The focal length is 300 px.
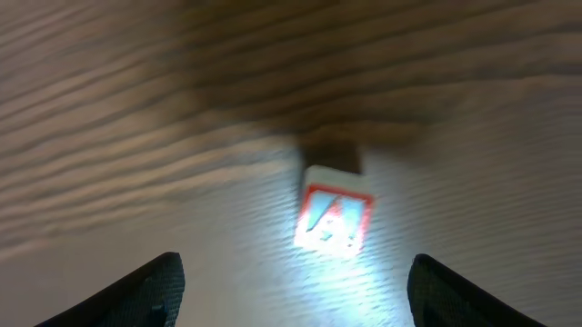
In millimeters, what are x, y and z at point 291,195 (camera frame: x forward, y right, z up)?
(159, -1, -17)

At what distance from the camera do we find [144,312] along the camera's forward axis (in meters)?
0.07

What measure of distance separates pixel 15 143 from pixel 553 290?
309 millimetres

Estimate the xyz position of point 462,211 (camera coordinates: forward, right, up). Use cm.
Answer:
(15.4, 8.9, -2.5)

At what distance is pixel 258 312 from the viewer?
0.18m

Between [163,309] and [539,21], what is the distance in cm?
18.9

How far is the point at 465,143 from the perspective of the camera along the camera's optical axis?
0.15 meters

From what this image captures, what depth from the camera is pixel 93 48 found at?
0.488ft

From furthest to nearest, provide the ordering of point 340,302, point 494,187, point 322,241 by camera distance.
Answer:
point 340,302 → point 494,187 → point 322,241

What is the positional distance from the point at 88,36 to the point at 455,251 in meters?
0.22

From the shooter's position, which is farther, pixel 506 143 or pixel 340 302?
pixel 340 302

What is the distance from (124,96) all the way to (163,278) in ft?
0.36

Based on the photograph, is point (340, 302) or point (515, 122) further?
point (340, 302)

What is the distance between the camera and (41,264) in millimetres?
181

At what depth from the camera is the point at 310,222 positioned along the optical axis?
5.07 inches

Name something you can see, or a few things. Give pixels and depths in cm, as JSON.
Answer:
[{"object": "block", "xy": [336, 221], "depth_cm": 12.8}]

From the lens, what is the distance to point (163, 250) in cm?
17.2

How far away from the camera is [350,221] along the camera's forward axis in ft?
0.42
